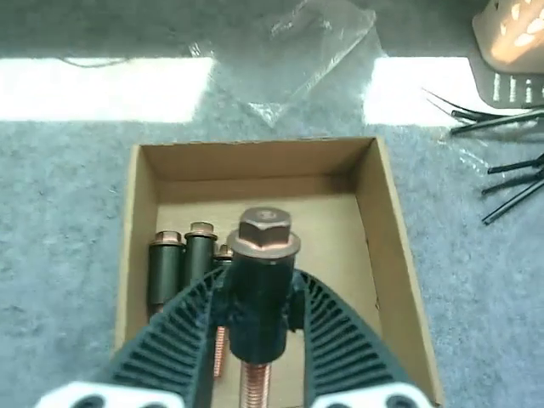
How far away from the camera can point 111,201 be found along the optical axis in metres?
0.256

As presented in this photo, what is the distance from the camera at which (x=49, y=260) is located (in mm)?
237

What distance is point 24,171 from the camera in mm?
258

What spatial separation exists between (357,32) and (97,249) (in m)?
0.246

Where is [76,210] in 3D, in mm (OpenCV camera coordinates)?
(-134, 4, 251)

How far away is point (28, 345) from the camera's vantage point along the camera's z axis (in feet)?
0.714

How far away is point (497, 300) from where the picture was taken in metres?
0.260

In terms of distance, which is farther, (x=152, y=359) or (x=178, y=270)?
(x=178, y=270)

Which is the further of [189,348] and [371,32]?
[371,32]

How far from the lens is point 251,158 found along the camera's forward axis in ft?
0.810

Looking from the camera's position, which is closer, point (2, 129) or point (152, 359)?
point (152, 359)

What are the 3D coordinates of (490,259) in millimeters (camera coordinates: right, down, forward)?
(147, 39, 271)

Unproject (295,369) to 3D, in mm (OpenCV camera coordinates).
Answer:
(8, 98, 228)

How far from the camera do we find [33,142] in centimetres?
26.7

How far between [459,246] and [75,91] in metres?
0.303

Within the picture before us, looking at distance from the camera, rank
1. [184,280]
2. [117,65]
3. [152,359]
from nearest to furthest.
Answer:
[152,359] < [184,280] < [117,65]

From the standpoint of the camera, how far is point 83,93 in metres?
0.288

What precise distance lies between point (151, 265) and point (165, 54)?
0.180m

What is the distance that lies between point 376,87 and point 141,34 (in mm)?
199

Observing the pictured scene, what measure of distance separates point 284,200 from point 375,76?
14.4 centimetres

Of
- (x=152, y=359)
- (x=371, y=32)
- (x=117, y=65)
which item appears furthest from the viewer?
(x=371, y=32)

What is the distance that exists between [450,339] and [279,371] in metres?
0.112

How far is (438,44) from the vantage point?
1.156 feet
